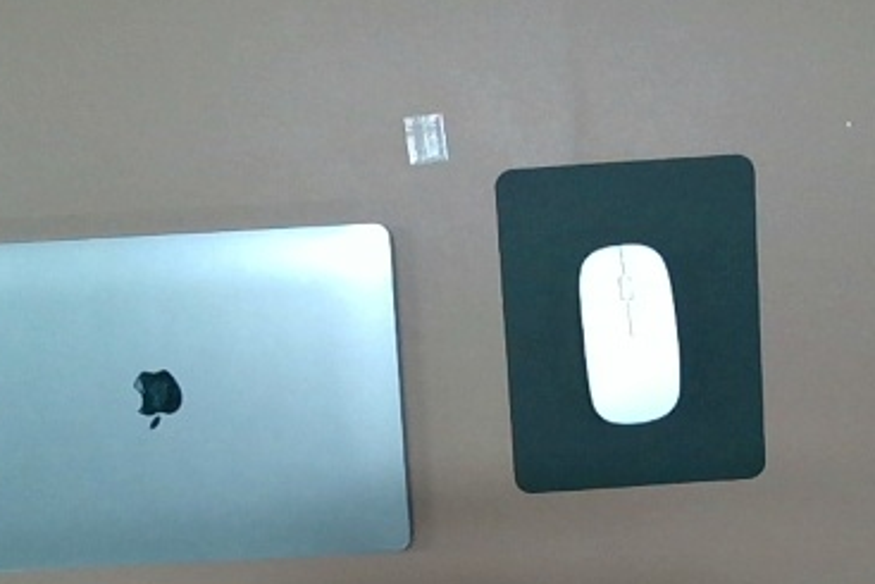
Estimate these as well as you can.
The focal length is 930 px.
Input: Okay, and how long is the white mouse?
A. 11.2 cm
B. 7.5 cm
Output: A. 11.2 cm
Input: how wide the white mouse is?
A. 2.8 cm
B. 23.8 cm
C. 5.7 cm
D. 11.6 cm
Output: C. 5.7 cm
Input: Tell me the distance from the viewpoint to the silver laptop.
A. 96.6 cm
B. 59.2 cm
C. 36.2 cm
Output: B. 59.2 cm
